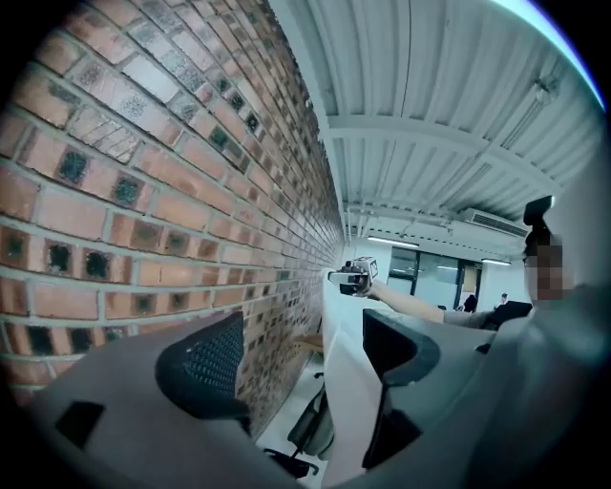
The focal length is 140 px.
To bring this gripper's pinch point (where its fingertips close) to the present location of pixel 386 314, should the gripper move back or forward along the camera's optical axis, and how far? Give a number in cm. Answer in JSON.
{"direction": "back", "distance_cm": 4.1}

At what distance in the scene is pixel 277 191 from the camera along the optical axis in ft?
1.704

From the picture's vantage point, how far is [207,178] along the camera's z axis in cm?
26.1

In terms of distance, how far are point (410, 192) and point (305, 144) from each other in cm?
200.8

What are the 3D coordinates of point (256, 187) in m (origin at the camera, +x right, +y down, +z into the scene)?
(-0.147, -0.169, 0.412)

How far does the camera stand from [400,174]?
156.5 centimetres

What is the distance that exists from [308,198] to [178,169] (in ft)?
2.311

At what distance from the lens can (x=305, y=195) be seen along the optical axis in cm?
77.1

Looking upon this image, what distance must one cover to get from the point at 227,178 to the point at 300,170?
0.436m

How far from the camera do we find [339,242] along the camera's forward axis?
2.773 meters

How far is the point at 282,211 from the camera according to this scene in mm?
580

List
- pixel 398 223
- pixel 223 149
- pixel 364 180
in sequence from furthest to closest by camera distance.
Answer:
1. pixel 398 223
2. pixel 364 180
3. pixel 223 149

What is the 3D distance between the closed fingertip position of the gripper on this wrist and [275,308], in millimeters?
632

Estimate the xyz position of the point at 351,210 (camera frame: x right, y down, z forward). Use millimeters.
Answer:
(833, -574, 2444)

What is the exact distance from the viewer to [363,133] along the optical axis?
3.238 ft

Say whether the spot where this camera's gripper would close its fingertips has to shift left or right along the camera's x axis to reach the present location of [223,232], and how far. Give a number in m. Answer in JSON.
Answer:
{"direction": "left", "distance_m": 0.210}

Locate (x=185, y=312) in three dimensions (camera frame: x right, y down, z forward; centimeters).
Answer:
(-26.5, 15.6, 24.9)

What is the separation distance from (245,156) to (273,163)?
0.442 feet

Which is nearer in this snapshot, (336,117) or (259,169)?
(259,169)

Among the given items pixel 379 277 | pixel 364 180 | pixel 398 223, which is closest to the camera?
pixel 364 180

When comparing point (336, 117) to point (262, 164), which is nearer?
point (262, 164)

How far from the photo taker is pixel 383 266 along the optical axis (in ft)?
12.563

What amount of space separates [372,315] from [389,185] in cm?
234.5

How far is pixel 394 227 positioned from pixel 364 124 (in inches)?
123.41

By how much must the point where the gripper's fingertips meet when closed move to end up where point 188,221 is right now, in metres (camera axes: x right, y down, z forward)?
(-0.240, -0.097, 0.132)

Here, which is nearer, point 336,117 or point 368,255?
point 336,117

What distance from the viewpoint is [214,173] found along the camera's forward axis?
0.892 feet
